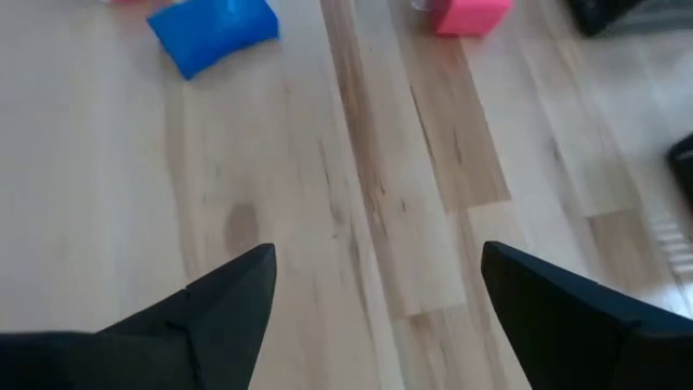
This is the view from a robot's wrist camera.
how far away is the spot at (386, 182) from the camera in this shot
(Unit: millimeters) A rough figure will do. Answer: 199 mm
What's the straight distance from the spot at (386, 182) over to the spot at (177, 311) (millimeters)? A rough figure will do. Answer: 148 mm
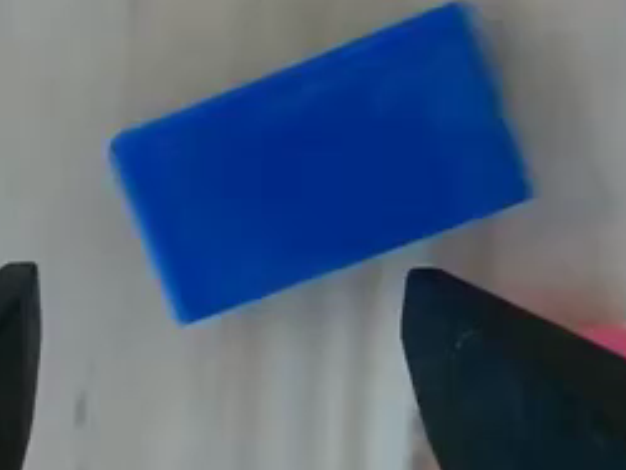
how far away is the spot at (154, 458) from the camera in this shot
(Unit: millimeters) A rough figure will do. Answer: 163 mm
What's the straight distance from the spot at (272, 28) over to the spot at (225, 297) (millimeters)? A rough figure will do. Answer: 49 mm
